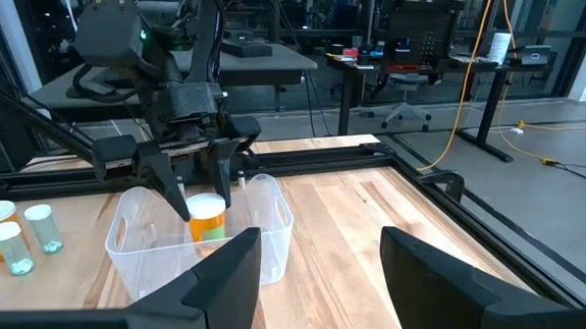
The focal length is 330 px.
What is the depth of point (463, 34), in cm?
252.0
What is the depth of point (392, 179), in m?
0.62
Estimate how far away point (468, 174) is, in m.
2.58
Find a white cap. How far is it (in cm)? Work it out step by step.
Location: (207, 204)
Edge pixels: (188, 206), (224, 206)
Apparent span = 224 − 188 = 36 px
True span ≈ 4.0 cm
Depth = focal length × true span ÷ apparent span = 330 × 4.0 ÷ 36 = 36.7 cm
